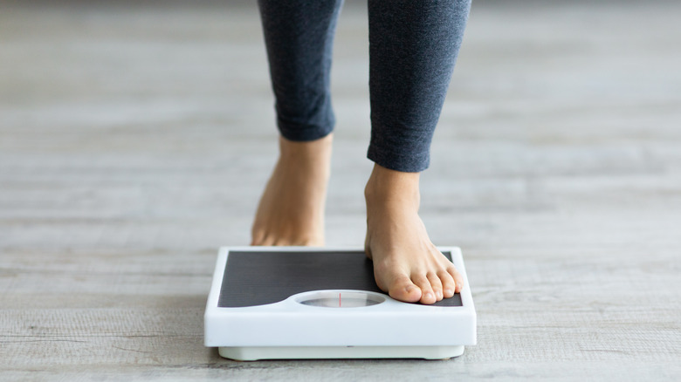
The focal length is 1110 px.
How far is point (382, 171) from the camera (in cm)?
116.8
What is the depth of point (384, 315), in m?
1.074
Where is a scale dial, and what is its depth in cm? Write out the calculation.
Pixel: (341, 299)
Opposite edges: (298, 300), (384, 299)
Apparent size = sqrt((384 - 298)**2 + (300 - 299)**2) = 86 px
True size ~ 8.9 cm
Depth = focal length * true size / apparent size = 1110 * 8.9 / 86 = 114.9 cm
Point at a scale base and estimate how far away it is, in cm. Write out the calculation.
Pixel: (339, 352)
Opposite edges: (220, 352), (463, 352)
Apparent size = 463 - 220 = 243 px
True size ~ 24.3 cm
Depth = focal length * true size / apparent size = 1110 * 24.3 / 243 = 111.0 cm
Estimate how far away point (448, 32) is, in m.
1.095
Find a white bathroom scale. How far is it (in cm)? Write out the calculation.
Pixel: (325, 310)
Opposite edges: (209, 296), (474, 325)
Apparent size = sqrt((474 - 209)**2 + (325 - 296)**2) = 267 px
True size ~ 26.4 cm
Depth = focal length * true size / apparent size = 1110 * 26.4 / 267 = 109.8 cm
